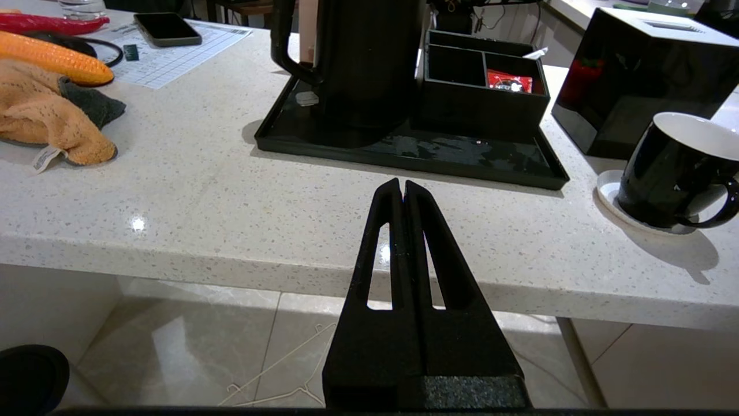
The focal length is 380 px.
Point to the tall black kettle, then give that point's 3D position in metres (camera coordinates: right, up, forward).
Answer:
(369,64), at (-0.003, 0.165, 0.431)

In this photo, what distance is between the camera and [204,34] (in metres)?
0.690

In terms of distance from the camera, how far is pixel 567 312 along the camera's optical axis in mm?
332

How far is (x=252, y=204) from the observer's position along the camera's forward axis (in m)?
0.351

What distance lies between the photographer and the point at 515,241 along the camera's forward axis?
35.6 centimetres

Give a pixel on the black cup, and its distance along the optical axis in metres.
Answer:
[676, 167], 0.351 metres

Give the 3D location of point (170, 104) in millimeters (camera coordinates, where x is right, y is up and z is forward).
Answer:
(-256, 132, 476)

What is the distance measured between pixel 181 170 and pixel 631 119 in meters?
0.528

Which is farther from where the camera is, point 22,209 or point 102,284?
point 102,284

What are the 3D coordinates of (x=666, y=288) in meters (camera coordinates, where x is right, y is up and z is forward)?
(0.261, -0.070, 0.333)

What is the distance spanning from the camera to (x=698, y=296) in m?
0.331

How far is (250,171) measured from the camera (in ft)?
1.274

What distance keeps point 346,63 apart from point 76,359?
1.226 m

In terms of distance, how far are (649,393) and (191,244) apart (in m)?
1.122

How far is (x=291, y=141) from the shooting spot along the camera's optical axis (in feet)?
1.363

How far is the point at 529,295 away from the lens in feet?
1.040

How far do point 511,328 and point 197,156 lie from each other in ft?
3.904

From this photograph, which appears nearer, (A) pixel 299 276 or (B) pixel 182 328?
(A) pixel 299 276

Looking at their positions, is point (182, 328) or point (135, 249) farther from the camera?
point (182, 328)
